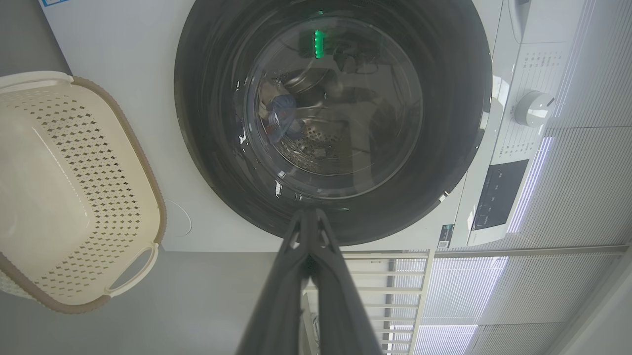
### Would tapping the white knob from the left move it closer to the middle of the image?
no

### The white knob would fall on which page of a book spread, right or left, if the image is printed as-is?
right

